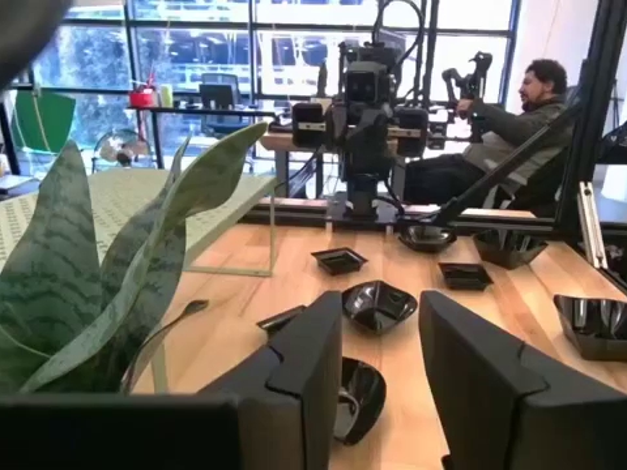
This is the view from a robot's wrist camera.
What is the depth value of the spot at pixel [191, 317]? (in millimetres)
476
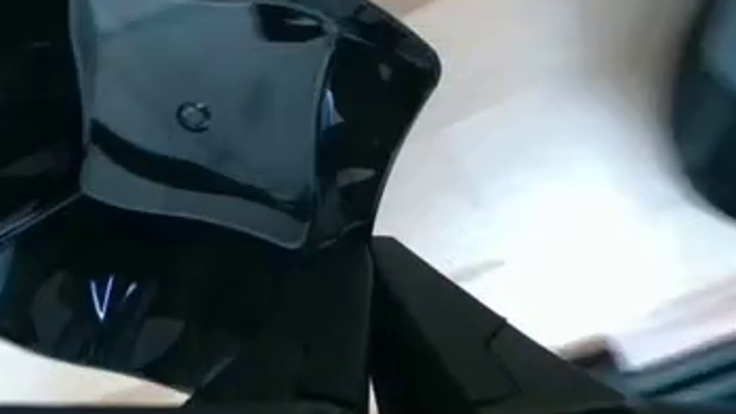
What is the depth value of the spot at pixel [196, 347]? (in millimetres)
126
